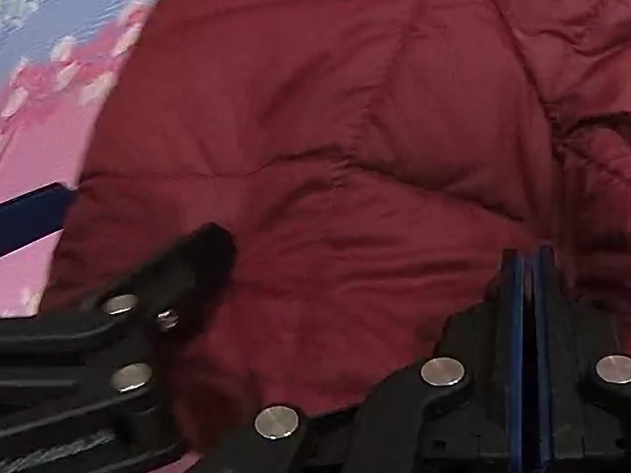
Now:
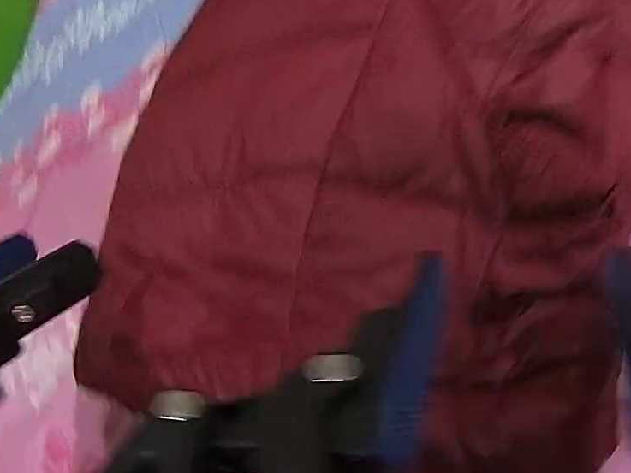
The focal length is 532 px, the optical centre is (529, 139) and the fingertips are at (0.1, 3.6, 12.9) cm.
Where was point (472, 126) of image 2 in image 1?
[533, 121]
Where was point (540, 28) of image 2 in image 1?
[614, 18]
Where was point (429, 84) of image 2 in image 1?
[483, 67]
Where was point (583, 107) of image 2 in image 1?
out of view
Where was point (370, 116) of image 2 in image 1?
[410, 99]
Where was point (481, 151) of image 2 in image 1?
[543, 152]
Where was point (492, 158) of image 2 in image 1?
[556, 161]
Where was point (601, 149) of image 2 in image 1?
out of view
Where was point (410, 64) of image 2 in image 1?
[460, 42]
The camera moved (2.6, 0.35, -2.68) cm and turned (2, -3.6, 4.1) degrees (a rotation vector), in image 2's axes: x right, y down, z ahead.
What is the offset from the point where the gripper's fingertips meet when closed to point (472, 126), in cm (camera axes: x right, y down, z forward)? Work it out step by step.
Same point in image 1: (533, 121)
Lens distortion: small
With the camera's turn undone = (533, 121) rotated by (-2, 3.6, -4.1) degrees = (566, 138)
Disparity in x = 566 − 472 = 94 px
Pixels from centre = 566 − 529 = 37 px
Depth = (focal length × move right − pixels from centre × move ahead) / disparity = (532 × 2.6 − 37 × (-2.68)) / 94 = (1383.2 − (-99.16)) / 94 = 1482.36 / 94 = 15.8 cm
Right of the camera = (x − centre x) × depth / focal length = (472 − 529) × 15.8 / 532 = -1.7 cm
Down from the camera = (y − centre y) × depth / focal length = (126 − 139) × 15.8 / 532 = -0.4 cm
From the fingertips = (right, down, depth) − fingertips = (-1.7, -0.4, 15.8) − (0.1, 3.6, 12.9) = (-1.8, -4.0, 2.9) cm
Would the fingertips close on that exact spot? no
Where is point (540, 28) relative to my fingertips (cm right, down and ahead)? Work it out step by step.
Same point in image 1: (614, 18)
Lens distortion: small
With the camera's turn undone = (614, 18) rotated by (-2, 3.6, -4.1) degrees = (640, 29)
Disparity in x = 640 − 540 = 100 px
Pixels from centre = 640 − 529 = 111 px
Depth = (focal length × move right − pixels from centre × move ahead) / disparity = (532 × 2.6 − 111 × (-2.68)) / 100 = (1383.2 − (-297.48)) / 100 = 1680.68 / 100 = 16.8 cm
Right of the camera = (x − centre x) × depth / focal length = (540 − 529) × 16.8 / 532 = 0.3 cm
Down from the camera = (y − centre y) × depth / focal length = (28 − 139) × 16.8 / 532 = -3.5 cm
From the fingertips = (right, down, depth) − fingertips = (0.3, -3.5, 16.8) − (0.1, 3.6, 12.9) = (0.2, -7.1, 3.9) cm
Would the fingertips close on that exact spot? no
